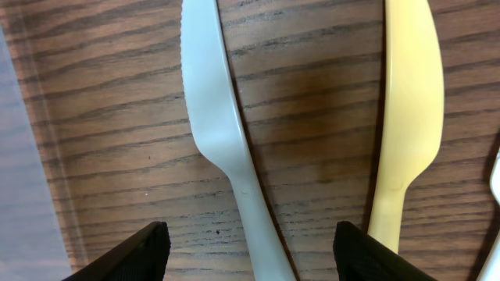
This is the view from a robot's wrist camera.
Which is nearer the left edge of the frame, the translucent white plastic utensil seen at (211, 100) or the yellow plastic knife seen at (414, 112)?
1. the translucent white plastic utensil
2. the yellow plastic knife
1
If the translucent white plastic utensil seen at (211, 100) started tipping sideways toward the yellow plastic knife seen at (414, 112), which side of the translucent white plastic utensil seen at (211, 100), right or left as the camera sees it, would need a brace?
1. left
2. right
2
